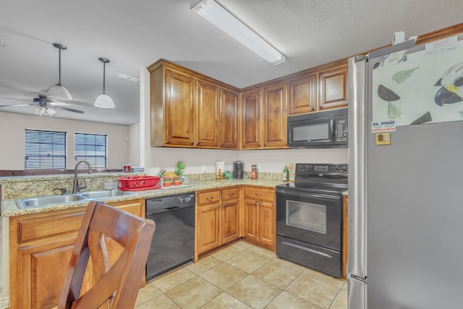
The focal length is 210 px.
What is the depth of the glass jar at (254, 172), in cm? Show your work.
Edge pixels: (254, 164), (254, 179)
True size ~ 25.1 cm
Size in the image = 179 - 164 = 15 px
Depth = focal length * true size / size in the image = 210 * 25.1 / 15 = 351.4 cm
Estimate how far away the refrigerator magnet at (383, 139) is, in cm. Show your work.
Edge pixels: (375, 139), (390, 139)
True size ~ 6.8 cm
Size in the image = 390 - 375 = 15 px
Depth = focal length * true size / size in the image = 210 * 6.8 / 15 = 95.2 cm
